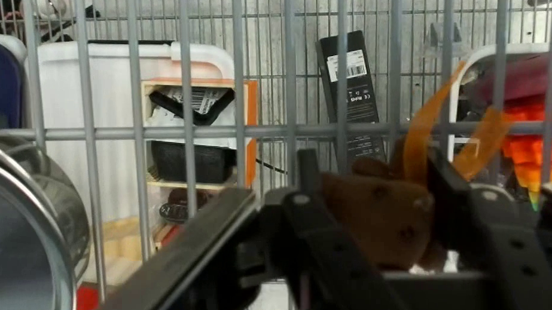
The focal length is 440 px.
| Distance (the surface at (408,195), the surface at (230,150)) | 48.6cm |
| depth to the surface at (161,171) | 59.3cm |
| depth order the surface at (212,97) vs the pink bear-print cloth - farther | pink bear-print cloth not found |
